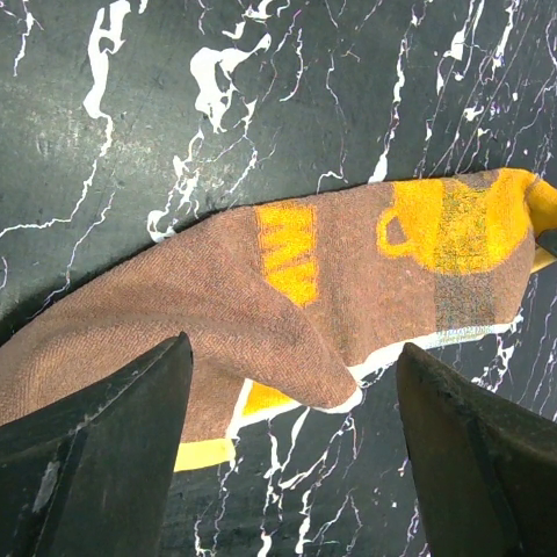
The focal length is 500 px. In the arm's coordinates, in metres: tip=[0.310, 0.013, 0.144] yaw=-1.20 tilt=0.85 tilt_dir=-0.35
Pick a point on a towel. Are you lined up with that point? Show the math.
Towel: pixel (301, 283)
Spot straight below the gripper: (148, 271)
Gap right in the image ≈ 0.095 m
Gap up in the image ≈ -0.023 m
Image right, in the arm's axes = (cos(yaw), sin(yaw)) = (cos(-1.20), sin(-1.20)) = (0.362, -0.932)
Image up, in the arm's axes = (-sin(yaw), cos(yaw)) = (0.932, 0.362)
Move = gap right · image right + gap up · image up = 0.095 · (0.362, -0.932) + (-0.023) · (0.932, 0.362) = (0.013, -0.097) m
Target = tip + move = (0.310, 0.013) + (0.013, -0.097) = (0.323, -0.084) m
Length of the move = √(0.013² + (-0.097)²) = 0.098 m
Lined up (within 0.02 m)? 0.098 ≥ 0.02, so no
